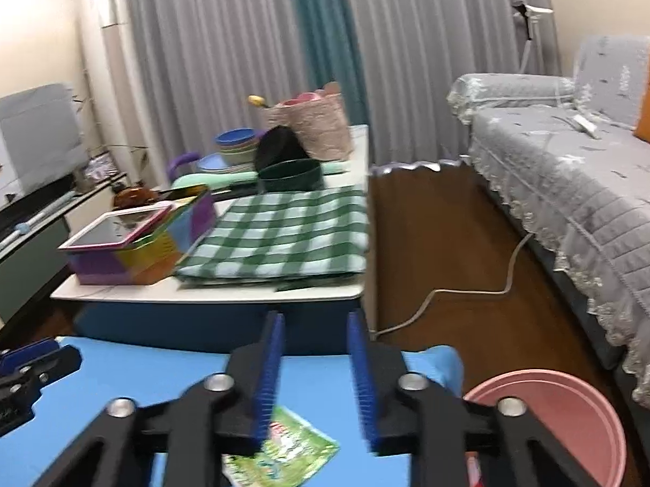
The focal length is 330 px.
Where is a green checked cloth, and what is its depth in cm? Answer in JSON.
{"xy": [275, 234], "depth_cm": 50.1}
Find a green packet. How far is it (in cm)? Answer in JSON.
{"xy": [295, 449], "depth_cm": 29.8}
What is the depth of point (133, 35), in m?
1.670
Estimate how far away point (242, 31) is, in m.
1.780
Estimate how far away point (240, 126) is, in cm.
208.2
